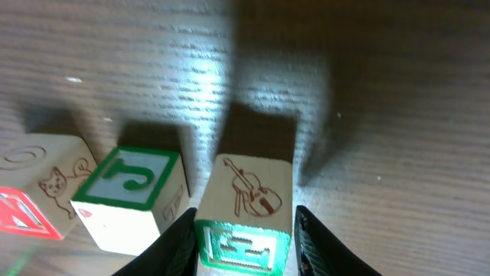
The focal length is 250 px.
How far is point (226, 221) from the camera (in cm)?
7.4
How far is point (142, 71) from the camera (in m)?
0.082
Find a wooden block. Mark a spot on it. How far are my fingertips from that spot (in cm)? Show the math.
Where the fingertips would meet: at (242, 228), depth ≈ 9.5 cm
Wooden block: at (243, 217), depth ≈ 7.6 cm
Ahead = object depth − fingertip depth = 7.6 − 9.5 = -1.9 cm
Right of the fingertips ≈ 0.1 cm
Down from the fingertips ≈ -1.0 cm
Distance = √(ahead² + right² + down²) = √((-1.9)² + 0.1² + (-1.0)²) = 2.1 cm
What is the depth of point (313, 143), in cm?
8.9
